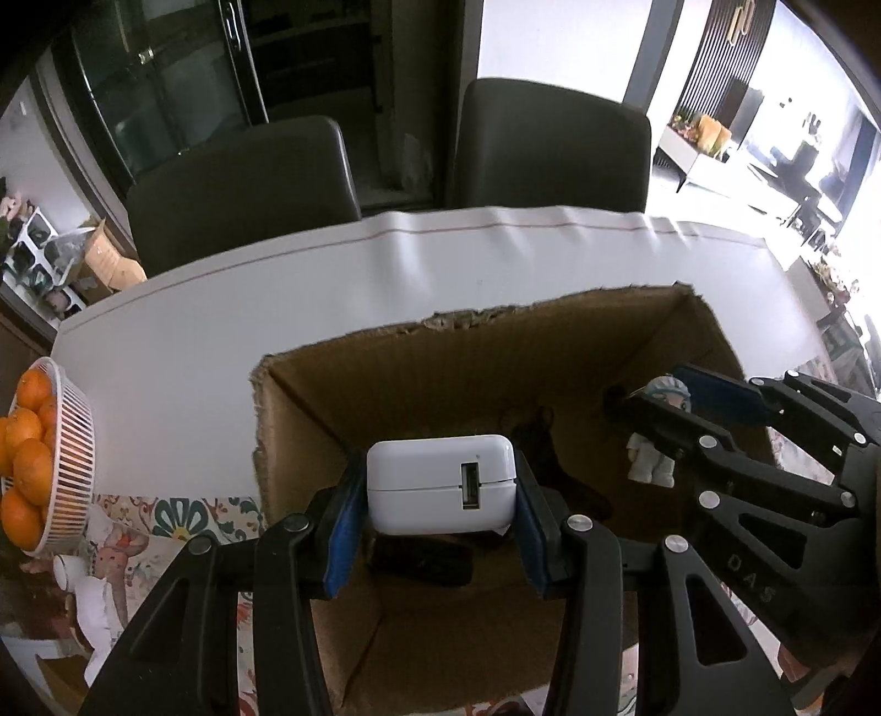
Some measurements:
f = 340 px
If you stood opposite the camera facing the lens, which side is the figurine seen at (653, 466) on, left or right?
left
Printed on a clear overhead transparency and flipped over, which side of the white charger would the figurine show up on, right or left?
left
